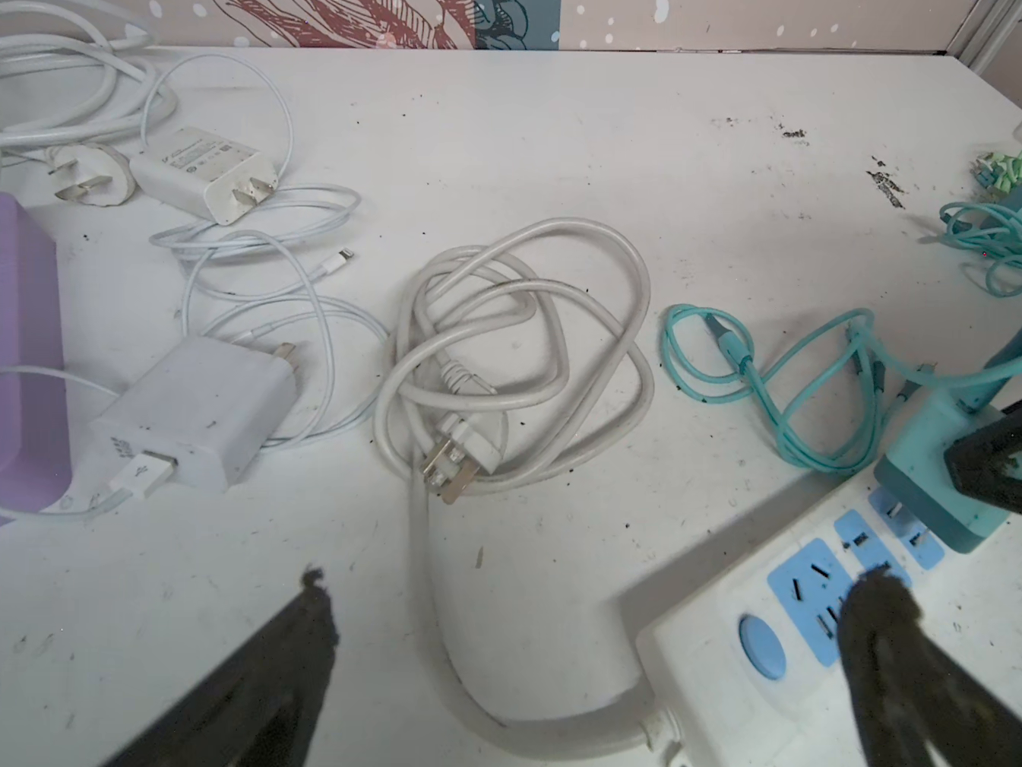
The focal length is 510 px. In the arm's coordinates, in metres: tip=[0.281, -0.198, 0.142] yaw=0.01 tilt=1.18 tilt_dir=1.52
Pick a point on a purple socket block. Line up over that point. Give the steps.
Purple socket block: pixel (0, 428)
Spot straight below the gripper: (522, 701)
Error right in the image ≈ -0.203 m
Error up in the image ≈ 0.074 m
Image right, in the arm's axes = (cos(yaw), sin(yaw)) = (cos(0.01), sin(0.01)) = (1.000, 0.010)
Image up, in the arm's axes = (-sin(yaw), cos(yaw)) = (-0.010, 1.000)
Move = error right × image right + error up × image up = -0.203 × (1.000, 0.010) + 0.074 × (-0.010, 1.000) = (-0.204, 0.072) m
Goal = tip + move = (0.281, -0.198) + (-0.204, 0.072) = (0.077, -0.126) m
Length of the move = √((-0.204)² + 0.072²) = 0.216 m
Lined up before the move (within 0.02 m)? 0.216 ≥ 0.02, so no
